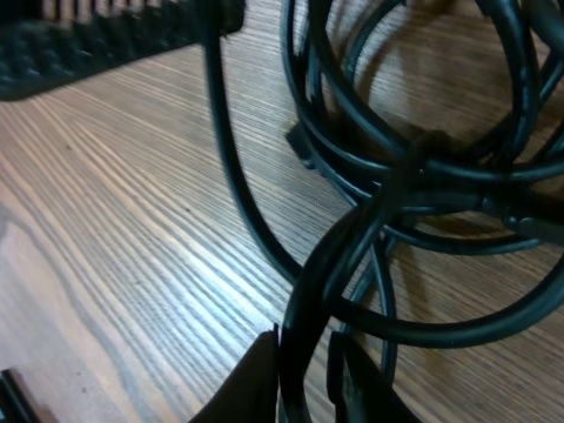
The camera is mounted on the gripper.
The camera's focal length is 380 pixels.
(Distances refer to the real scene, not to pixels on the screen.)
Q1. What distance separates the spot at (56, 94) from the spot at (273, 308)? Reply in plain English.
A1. About 251 millimetres.

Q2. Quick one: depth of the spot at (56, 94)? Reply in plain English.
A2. The depth is 307 millimetres.

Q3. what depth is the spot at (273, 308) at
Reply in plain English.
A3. It's about 185 millimetres away.

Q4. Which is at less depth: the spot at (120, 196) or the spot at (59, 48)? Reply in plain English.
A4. That's the spot at (59, 48).

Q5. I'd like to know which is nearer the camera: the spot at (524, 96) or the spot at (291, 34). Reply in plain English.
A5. The spot at (524, 96) sits closer.

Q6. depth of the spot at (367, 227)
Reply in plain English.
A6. That's 88 millimetres.

